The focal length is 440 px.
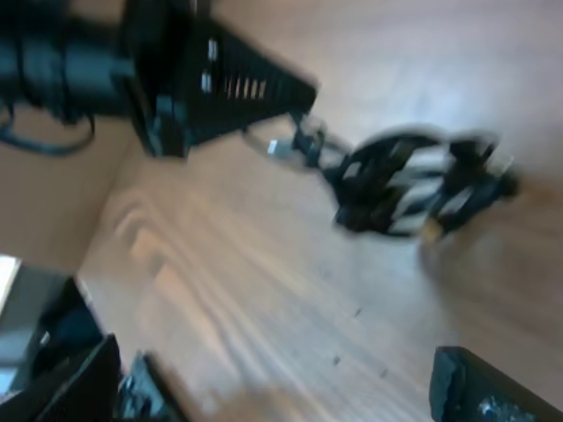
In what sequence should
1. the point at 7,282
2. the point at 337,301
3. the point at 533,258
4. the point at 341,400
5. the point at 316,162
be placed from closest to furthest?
the point at 316,162 < the point at 533,258 < the point at 341,400 < the point at 337,301 < the point at 7,282

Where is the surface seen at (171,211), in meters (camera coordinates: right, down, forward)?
(-0.173, 0.000, 0.692)

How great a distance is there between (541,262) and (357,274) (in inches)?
5.97

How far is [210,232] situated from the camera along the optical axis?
59.2 cm

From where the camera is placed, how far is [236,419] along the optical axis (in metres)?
0.46

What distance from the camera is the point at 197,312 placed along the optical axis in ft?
1.85

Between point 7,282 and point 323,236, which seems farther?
point 7,282

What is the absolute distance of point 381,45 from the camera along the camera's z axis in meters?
0.46

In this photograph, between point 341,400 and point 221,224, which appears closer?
point 341,400

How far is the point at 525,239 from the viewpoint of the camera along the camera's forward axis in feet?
0.99

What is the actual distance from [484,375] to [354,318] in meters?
0.32

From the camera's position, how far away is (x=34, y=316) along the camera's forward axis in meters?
2.20

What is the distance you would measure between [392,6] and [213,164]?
1.042 ft

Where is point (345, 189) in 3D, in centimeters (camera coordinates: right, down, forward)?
(4.0, -1.4, 27.6)

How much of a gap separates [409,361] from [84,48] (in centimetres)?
30.4

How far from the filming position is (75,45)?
22.4 centimetres

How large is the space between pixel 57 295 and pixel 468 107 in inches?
91.72

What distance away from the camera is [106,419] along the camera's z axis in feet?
0.29

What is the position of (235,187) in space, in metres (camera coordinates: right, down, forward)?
(-0.061, -0.030, 0.580)

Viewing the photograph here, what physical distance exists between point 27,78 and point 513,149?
32.1 cm

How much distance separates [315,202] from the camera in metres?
0.46

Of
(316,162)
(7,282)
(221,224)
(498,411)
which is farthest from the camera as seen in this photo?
(7,282)

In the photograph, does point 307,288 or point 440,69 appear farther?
point 307,288
